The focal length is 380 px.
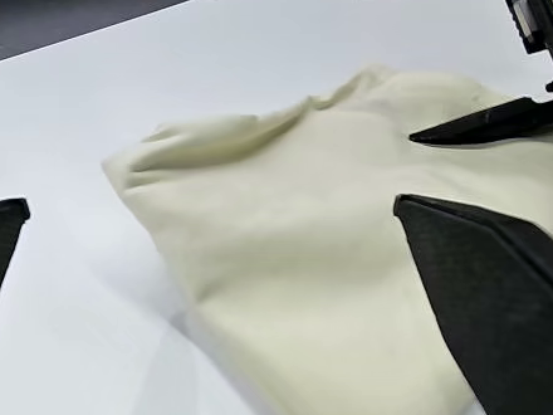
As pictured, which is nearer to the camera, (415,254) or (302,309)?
(415,254)

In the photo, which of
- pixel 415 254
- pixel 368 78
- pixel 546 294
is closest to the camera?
pixel 546 294

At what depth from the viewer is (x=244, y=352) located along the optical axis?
0.497 ft

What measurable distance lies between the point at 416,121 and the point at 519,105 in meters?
0.059

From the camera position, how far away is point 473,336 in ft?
0.248

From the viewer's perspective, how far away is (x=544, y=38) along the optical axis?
0.227m

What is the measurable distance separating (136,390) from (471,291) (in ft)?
0.410

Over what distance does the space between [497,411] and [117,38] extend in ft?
1.795

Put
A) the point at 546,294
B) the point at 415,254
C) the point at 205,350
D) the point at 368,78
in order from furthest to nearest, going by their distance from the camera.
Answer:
the point at 368,78 > the point at 205,350 > the point at 415,254 > the point at 546,294

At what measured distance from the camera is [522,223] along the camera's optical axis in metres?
0.071

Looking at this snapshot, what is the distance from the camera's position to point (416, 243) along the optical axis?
0.095m

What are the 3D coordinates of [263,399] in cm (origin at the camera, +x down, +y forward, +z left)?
(6.9, 13.9, 0.5)

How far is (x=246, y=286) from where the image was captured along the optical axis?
16.9 centimetres

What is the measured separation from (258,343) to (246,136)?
0.452 ft

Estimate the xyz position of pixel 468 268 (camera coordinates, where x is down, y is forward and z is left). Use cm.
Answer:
(1.1, 7.6, -3.6)

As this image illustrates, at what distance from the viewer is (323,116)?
0.289 metres

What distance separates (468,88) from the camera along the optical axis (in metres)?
0.308

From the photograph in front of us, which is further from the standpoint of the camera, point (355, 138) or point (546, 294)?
point (355, 138)

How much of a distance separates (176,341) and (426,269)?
0.356 ft

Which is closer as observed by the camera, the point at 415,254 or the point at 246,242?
the point at 415,254

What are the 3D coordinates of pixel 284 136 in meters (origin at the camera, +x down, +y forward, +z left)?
(-0.050, 0.266, -0.005)

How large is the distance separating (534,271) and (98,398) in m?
0.146

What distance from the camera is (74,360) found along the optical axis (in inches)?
5.97
